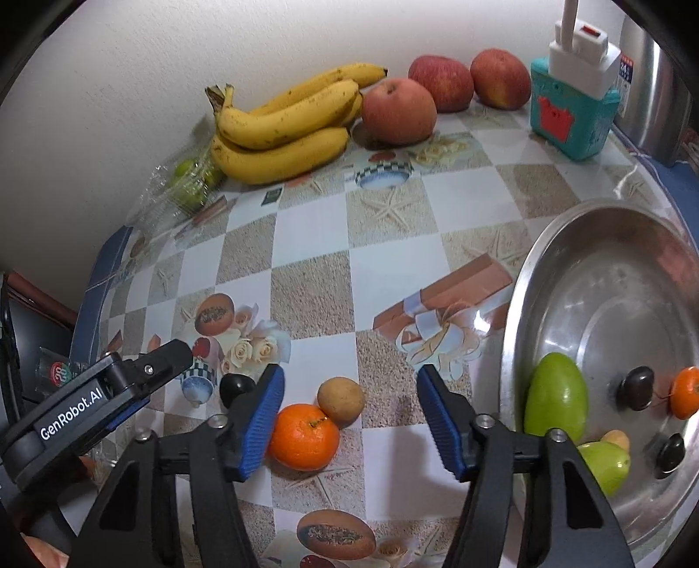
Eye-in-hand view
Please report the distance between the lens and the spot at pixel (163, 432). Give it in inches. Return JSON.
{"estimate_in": 7.6}
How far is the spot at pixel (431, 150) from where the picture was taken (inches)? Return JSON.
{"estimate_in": 8.3}
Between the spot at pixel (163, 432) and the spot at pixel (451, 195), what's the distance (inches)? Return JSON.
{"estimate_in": 13.2}
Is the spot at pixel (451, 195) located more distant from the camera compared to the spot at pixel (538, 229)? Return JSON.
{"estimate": true}
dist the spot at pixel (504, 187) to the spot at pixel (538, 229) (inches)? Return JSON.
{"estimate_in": 1.8}
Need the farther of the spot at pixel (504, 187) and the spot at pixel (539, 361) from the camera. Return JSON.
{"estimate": "spot at pixel (504, 187)"}
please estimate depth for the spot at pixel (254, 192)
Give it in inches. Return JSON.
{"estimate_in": 10.7}
